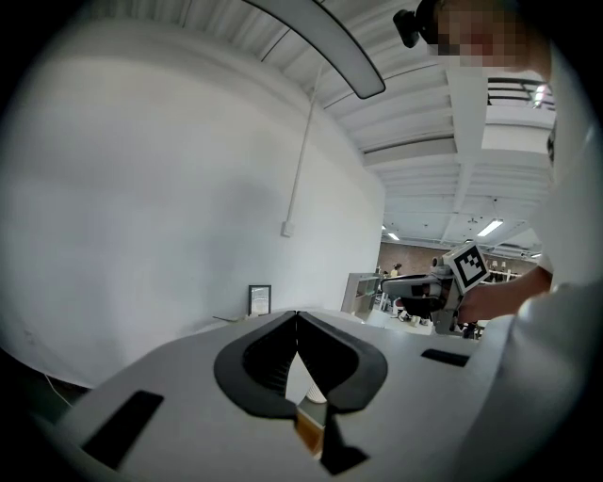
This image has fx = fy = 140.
Looking through the camera, the spot at (402, 203) is about 2.76 m away.
Measured from the camera, the spot at (375, 131) is 1.21 m away.
The spot at (314, 155) is at a depth of 1.04 m.
Of the pair the spot at (353, 134) and the spot at (261, 200), the one farther out is the spot at (353, 134).
The camera depth at the spot at (215, 145) is 0.59 m.
The range from the camera to the spot at (388, 138) is 1.25 m.
In the real scene, the spot at (388, 138) and the spot at (314, 155) are separated by 1.04 m, point to point.
A string stretched from the spot at (353, 134) to the spot at (215, 145) would measure 1.49 m.
